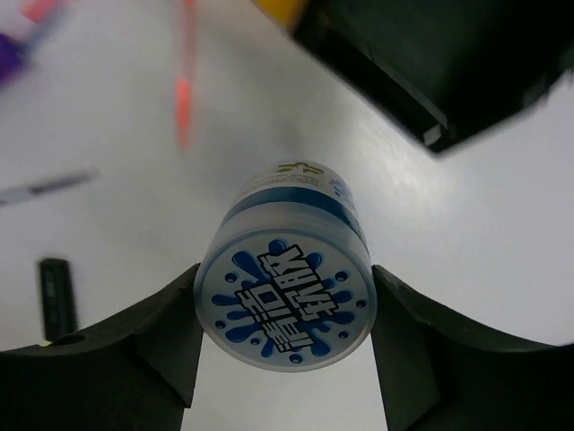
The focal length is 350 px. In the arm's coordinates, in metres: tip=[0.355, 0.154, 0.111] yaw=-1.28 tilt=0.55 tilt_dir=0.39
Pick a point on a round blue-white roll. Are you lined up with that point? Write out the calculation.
Round blue-white roll: at (287, 278)
Where the gripper would land: (286, 271)
Offset right in the picture ≈ 0.003 m
Offset up in the picture ≈ 0.015 m
Picture right, in the arm's axes = (cos(yaw), sin(yaw)) = (cos(-1.28), sin(-1.28)) = (0.287, -0.958)
Picture up, in the arm's axes = (-sin(yaw), cos(yaw)) = (0.958, 0.287)
Move = offset right · picture right + offset up · picture up = 0.003 · (0.287, -0.958) + 0.015 · (0.958, 0.287) = (0.015, 0.001) m
Target = tip + move = (0.355, 0.154) + (0.015, 0.001) = (0.370, 0.155) m
Length of the move = √(0.015² + 0.001²) = 0.015 m
Lined up (within 0.02 m)? 0.015 < 0.02, so yes
